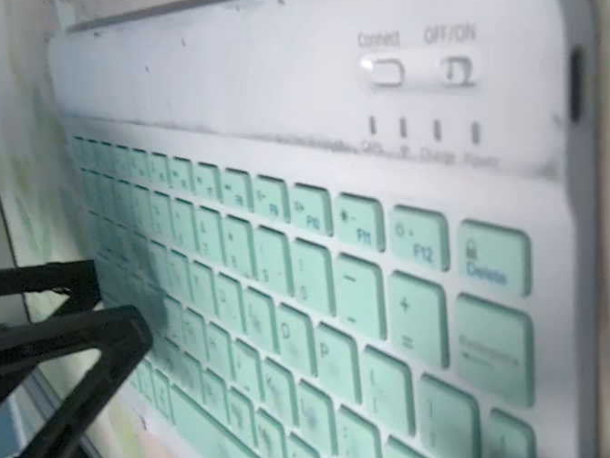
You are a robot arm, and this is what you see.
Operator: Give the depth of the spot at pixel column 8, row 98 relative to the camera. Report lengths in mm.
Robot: 386 mm.
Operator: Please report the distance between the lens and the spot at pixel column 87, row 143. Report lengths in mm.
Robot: 261 mm.
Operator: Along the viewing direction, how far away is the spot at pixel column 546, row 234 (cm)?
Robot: 7.8 cm.
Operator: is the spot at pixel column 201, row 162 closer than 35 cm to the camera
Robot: Yes.
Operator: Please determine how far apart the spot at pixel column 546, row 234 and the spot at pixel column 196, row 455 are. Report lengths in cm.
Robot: 18.5 cm.
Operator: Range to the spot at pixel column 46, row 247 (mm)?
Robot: 397 mm.
